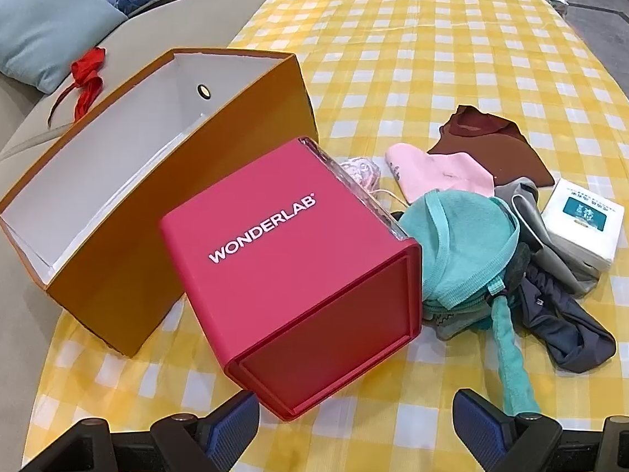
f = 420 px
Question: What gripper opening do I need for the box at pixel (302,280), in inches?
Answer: Looks like 4.5 in.

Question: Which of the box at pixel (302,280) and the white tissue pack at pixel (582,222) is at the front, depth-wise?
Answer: The box is in front.

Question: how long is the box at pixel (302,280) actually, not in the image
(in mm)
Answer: I'd say 161 mm.

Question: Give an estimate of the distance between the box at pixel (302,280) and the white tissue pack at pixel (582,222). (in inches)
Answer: roughly 9.3 in

